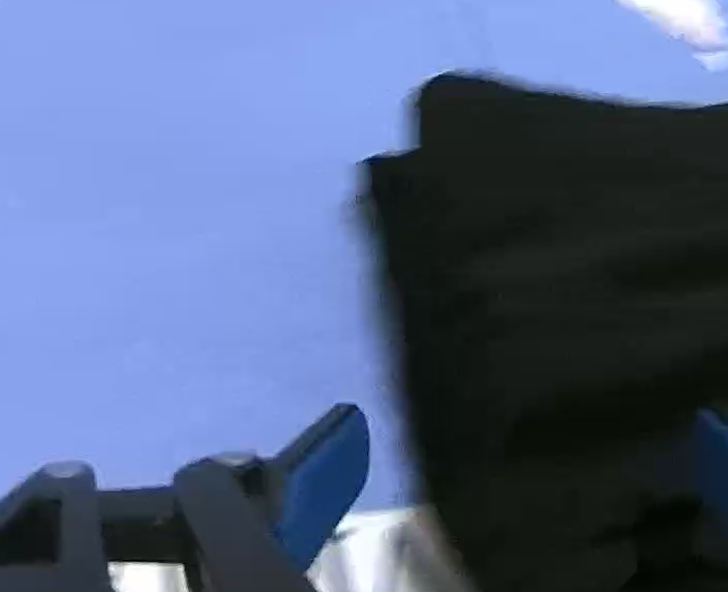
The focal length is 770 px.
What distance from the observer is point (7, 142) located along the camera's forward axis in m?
0.28

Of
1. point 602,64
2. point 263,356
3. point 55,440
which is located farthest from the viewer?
point 602,64

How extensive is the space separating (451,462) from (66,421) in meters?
0.11

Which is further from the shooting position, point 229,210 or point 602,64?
point 602,64

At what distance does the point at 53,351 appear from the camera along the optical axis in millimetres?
227

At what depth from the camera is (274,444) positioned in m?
0.22

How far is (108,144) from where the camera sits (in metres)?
0.29

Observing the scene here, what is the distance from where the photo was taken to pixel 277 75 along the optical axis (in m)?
0.34

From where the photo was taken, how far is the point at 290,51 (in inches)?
13.98

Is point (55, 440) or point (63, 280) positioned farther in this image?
point (63, 280)

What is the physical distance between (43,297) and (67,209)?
4.0 cm

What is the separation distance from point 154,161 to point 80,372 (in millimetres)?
98

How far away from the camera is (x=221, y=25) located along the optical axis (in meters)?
0.36

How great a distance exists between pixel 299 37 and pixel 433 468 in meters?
0.24

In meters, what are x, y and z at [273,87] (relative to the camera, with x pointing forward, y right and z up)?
(0.333, -0.042, 0.090)

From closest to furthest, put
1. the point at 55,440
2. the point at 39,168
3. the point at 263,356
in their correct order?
the point at 55,440 → the point at 263,356 → the point at 39,168

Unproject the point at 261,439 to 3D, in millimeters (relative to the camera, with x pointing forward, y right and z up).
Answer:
(219, -30, -41)

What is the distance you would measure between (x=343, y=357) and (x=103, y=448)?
80 mm

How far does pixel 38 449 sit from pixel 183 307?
67 millimetres

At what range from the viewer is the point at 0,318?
23.0 centimetres

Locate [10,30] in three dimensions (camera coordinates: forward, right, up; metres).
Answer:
(0.332, -0.178, 0.121)

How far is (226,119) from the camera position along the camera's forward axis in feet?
1.03

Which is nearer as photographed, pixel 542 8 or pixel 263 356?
pixel 263 356
